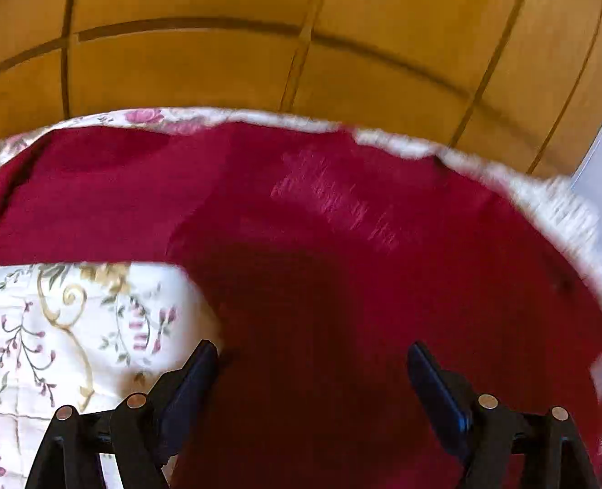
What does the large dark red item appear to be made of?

It appears to be made of soft fabric.

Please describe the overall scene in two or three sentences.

A dark red garment is spread out over a white surface decorated with a floral pattern. Behind it stands a yellowish-brown padded panel divided by dark seams. Two black gripper fingers extend into the view from the bottom.

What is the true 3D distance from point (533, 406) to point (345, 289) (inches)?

Straight line: 6.5 inches.

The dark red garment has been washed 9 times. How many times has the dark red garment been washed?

The dark red garment has been washed 9 times.

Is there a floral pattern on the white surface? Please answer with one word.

Yes

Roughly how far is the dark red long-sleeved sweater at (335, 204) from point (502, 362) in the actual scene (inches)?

Straight line: 6.8 inches.

